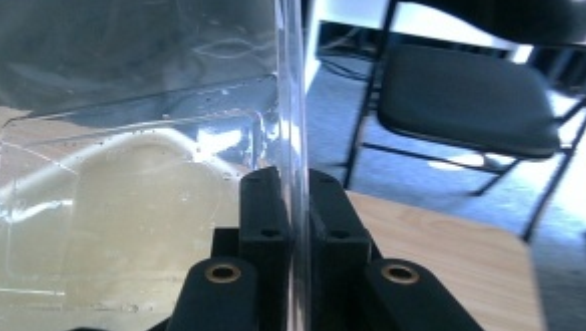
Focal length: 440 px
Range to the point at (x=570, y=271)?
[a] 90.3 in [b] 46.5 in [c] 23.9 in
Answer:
[b] 46.5 in
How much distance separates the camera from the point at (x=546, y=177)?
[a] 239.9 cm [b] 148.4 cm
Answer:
[b] 148.4 cm
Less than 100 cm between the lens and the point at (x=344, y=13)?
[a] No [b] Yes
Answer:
[a] No
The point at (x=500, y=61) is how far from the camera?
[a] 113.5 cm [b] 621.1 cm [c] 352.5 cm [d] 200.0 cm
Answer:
[a] 113.5 cm
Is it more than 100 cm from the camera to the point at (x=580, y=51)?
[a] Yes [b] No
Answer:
[b] No
